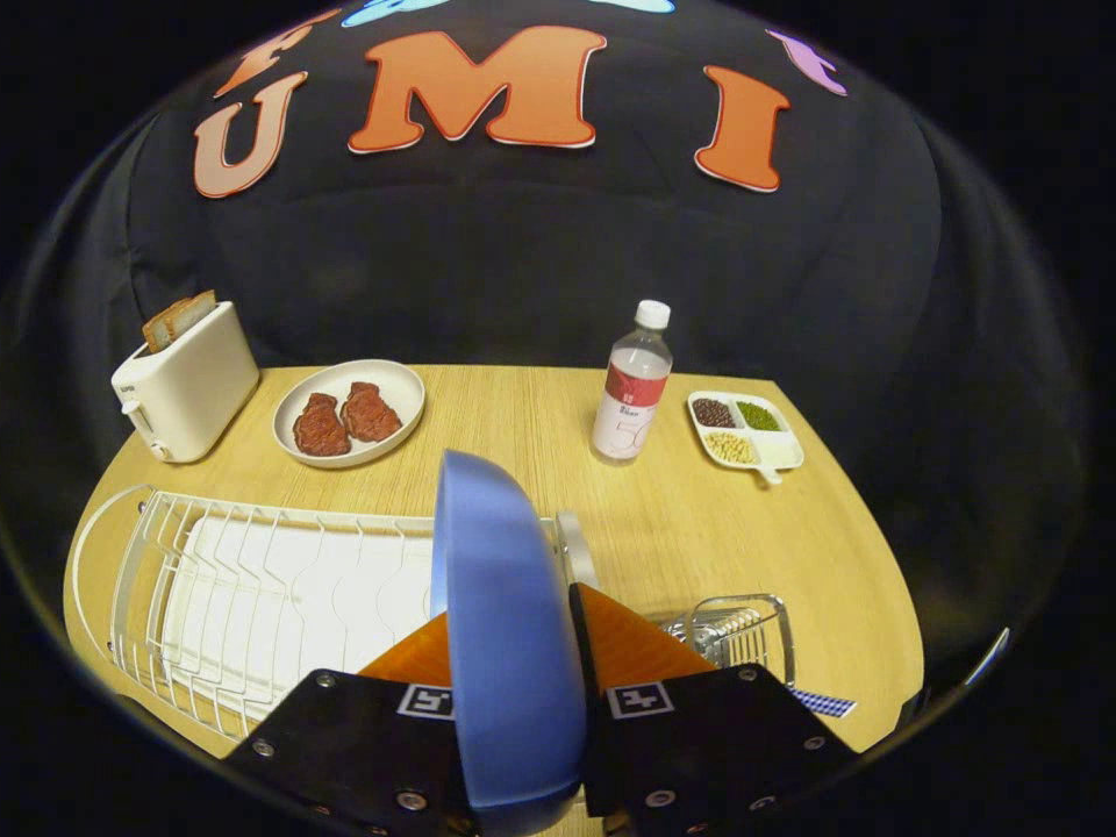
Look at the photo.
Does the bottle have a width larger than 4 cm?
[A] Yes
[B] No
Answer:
A
